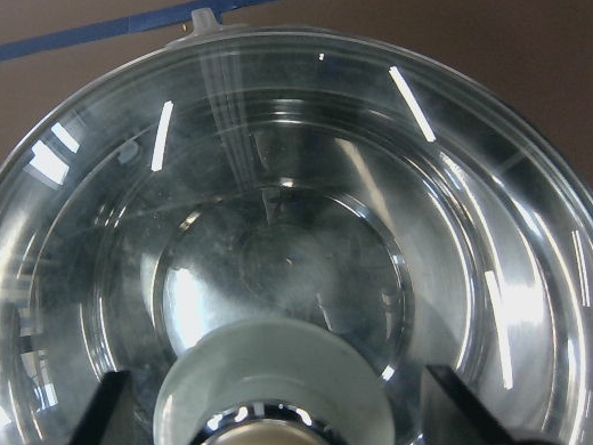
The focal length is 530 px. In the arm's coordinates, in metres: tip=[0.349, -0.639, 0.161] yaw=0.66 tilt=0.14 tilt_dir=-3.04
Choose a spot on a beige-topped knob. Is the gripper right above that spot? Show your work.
Beige-topped knob: at (262, 442)
Where the gripper would land: (274, 385)
Gap right in the picture ≈ 0.000 m
Gap up in the picture ≈ 0.001 m
Picture right, in the arm's axes = (cos(yaw), sin(yaw)) = (cos(0.66), sin(0.66)) = (0.790, 0.613)
Picture up, in the arm's axes = (-sin(yaw), cos(yaw)) = (-0.613, 0.790)
Move = gap right · picture right + gap up · picture up = 0.000 · (0.790, 0.613) + 0.001 · (-0.613, 0.790) = (-0.001, 0.001) m
New position = tip + move = (0.349, -0.639) + (-0.001, 0.001) = (0.348, -0.638) m
Length of the move = √((-0.001)² + 0.001²) = 0.001 m
Lined up (within 0.02 m)? 0.001 < 0.02, so yes
